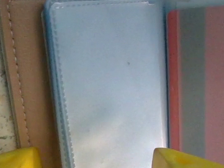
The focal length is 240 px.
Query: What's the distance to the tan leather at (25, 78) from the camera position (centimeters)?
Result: The tan leather at (25, 78) sits about 8 centimeters away.
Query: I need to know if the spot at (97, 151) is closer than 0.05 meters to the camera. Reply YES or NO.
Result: NO
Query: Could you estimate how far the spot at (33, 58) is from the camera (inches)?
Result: I'd estimate 3 inches.
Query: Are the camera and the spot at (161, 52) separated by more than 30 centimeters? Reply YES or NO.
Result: NO
